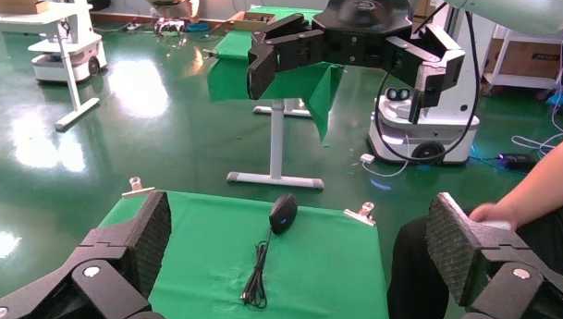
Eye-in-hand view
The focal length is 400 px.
At which pixel can you see the black mouse, and how far away, in metres? 284,214, 0.85 metres
Tell me how far into the scene the surface at 51,135 sits, measured from the camera. (in metres) Just the number. 2.55
